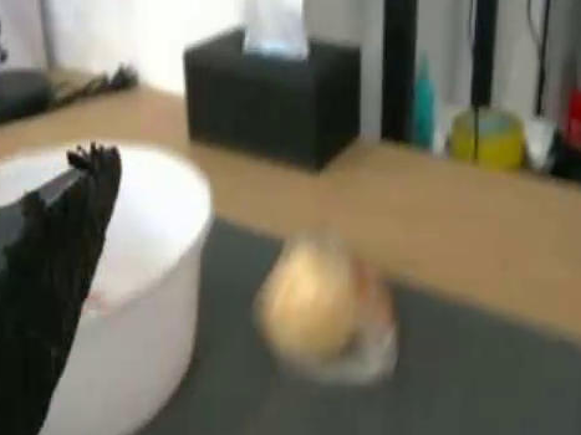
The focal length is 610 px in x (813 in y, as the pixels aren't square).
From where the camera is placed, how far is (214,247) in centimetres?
62.8

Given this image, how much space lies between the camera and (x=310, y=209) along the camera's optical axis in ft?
2.235

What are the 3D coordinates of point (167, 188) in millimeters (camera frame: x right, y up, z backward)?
(-104, 19, -525)

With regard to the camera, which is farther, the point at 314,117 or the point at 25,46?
the point at 25,46

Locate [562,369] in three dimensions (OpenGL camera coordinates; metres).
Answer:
(0.215, -0.090, -0.472)

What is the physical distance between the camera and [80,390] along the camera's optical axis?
1.268 feet

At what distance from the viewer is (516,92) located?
5.945 ft

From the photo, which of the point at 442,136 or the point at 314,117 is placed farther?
the point at 442,136

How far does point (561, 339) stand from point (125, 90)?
2.496ft

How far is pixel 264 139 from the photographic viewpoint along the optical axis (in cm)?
77.2

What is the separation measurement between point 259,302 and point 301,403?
0.367 feet

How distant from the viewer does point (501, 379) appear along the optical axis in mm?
467

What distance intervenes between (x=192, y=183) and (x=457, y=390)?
0.243m

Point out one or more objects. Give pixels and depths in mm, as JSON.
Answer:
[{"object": "beige wrapped ball", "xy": [327, 311], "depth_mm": 470}, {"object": "white round bowl", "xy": [132, 306], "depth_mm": 387}, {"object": "black tissue box", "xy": [276, 95], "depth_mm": 737}]

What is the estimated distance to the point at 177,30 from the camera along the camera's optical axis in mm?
959

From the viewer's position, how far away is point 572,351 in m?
0.485

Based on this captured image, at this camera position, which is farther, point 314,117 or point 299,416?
point 314,117

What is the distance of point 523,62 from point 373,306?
1485mm
